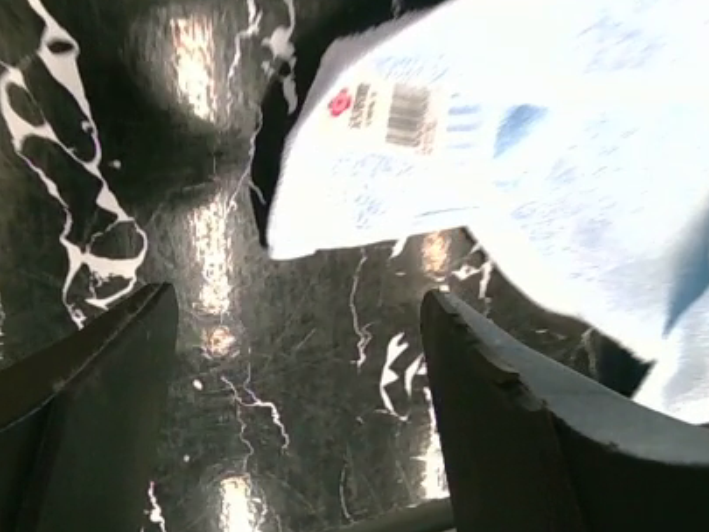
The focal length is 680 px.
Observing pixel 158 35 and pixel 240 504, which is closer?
pixel 158 35

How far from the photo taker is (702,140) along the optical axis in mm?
293

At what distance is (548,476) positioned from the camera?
7.8cm

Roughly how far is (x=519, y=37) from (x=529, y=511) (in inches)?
6.32

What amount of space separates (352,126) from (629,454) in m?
0.171

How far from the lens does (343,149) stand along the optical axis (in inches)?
8.89

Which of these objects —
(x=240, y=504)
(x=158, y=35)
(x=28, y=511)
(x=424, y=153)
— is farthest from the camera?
(x=240, y=504)

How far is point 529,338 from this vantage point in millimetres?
295

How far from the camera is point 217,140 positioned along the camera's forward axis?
0.700 feet

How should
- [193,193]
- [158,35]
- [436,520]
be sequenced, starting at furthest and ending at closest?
[436,520] → [193,193] → [158,35]

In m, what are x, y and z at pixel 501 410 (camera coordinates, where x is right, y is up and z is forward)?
(0.020, -0.019, 0.096)

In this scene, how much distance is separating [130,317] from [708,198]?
0.266m

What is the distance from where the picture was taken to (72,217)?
203 mm

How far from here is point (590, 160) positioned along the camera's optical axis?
0.270 metres

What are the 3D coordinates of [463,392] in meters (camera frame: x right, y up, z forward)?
(0.018, -0.021, 0.119)

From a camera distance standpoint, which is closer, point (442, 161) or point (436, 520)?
point (442, 161)

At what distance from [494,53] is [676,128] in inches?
4.68

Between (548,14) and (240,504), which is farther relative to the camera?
(240,504)

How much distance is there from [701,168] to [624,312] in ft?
0.233

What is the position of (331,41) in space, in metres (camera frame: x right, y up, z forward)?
(-0.007, 0.073, 0.217)

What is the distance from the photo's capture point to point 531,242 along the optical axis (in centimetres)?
26.7

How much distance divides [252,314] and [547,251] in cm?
11.6

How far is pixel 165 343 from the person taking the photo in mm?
141
